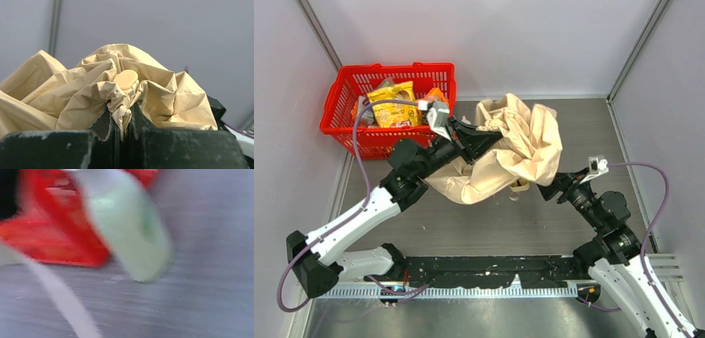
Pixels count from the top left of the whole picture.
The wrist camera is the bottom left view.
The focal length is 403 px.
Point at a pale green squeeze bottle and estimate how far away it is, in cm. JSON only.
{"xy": [125, 219], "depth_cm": 45.7}
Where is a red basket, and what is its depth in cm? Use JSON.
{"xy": [63, 229], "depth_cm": 52.2}
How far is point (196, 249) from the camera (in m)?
0.511
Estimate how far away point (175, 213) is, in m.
0.575
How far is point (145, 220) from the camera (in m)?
0.473
